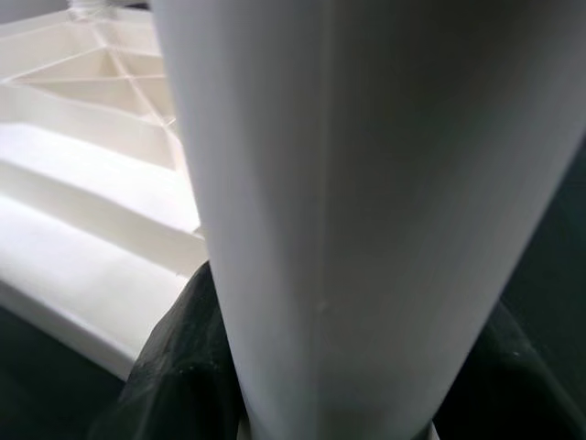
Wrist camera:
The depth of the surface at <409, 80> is 4 centimeters.
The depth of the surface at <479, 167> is 5 centimeters.
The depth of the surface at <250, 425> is 6 centimeters.
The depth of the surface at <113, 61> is 30 centimeters.
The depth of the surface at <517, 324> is 6 centimeters.
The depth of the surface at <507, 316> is 6 centimeters.
